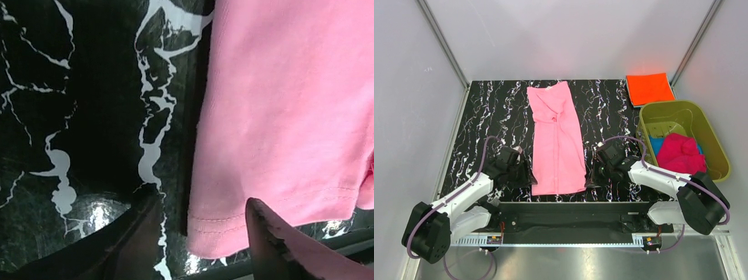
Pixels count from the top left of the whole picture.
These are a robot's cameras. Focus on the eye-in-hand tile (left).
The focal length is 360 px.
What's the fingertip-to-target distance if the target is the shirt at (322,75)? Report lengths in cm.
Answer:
About 7.5 cm.
